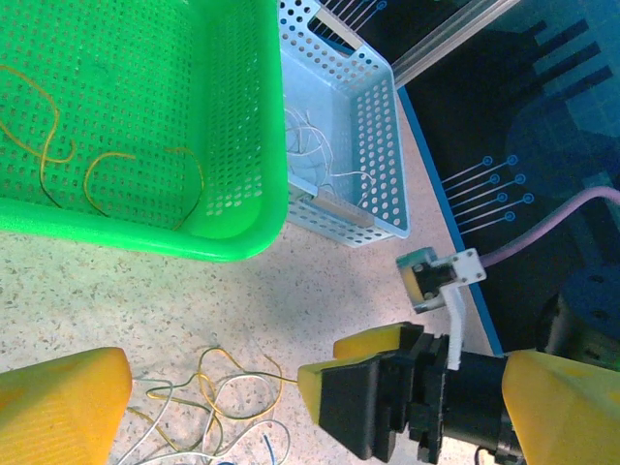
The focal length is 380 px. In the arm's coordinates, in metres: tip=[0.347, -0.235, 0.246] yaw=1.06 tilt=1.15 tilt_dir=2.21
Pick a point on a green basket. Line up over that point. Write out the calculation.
Green basket: at (149, 77)
Going straight down, the gripper lands at: (80, 410)
Offset right in the image ~ -0.025 m (measured parallel to the ground, though from here the point appears right of the landing spot)
Offset up in the image ~ 0.293 m
Image right, in the arm's axes = (cos(yaw), sin(yaw)) = (cos(1.06), sin(1.06)) = (0.489, 0.872)
Image up, in the arm's axes = (-sin(yaw), cos(yaw)) = (-0.872, 0.489)
Move = offset right * image right + offset up * image up = -0.025 * (0.489, 0.872) + 0.293 * (-0.872, 0.489) = (-0.268, 0.121) m
Target = tip + move = (0.347, -0.235) + (-0.268, 0.121) = (0.079, -0.114) m
Length of the move = sqrt((-0.268)**2 + 0.121**2) = 0.294 m
Already lined up (within 0.02 m)? 0.294 >= 0.02, so no
